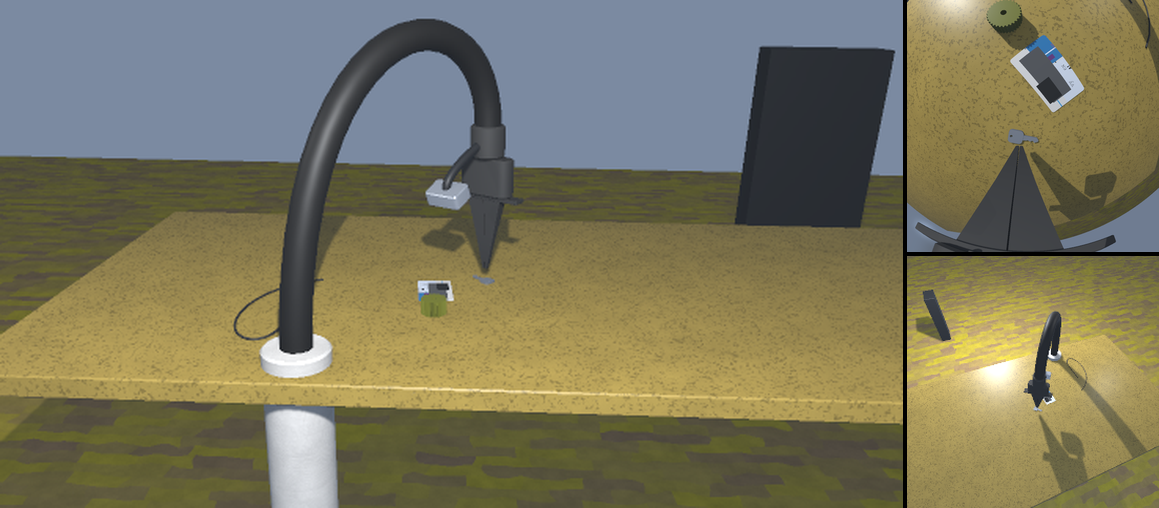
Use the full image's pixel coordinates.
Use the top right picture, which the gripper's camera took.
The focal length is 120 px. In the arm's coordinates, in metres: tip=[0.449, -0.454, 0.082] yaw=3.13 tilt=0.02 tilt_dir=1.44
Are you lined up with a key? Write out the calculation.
Key: pixel (1019, 136)
Spot straight below the gripper: (1020, 139)
Gap right in the picture ≈ 0.000 m
Gap up in the picture ≈ 0.004 m
Picture right, in the arm's axes = (cos(yaw), sin(yaw)) = (cos(3.13), sin(3.13)) = (-1.000, 0.012)
Picture up, in the arm's axes = (-sin(yaw), cos(yaw)) = (-0.012, -1.000)
Move = gap right * picture right + gap up * picture up = 0.000 * (-1.000, 0.012) + 0.004 * (-0.012, -1.000) = (0.000, -0.004) m
New position = tip + move = (0.449, -0.454) + (0.000, -0.004) = (0.449, -0.458) m
Length of the move = sqrt(0.000^2 + (-0.004)^2) = 0.004 m
Lined up (within 0.02 m)? 0.004 < 0.02, so yes
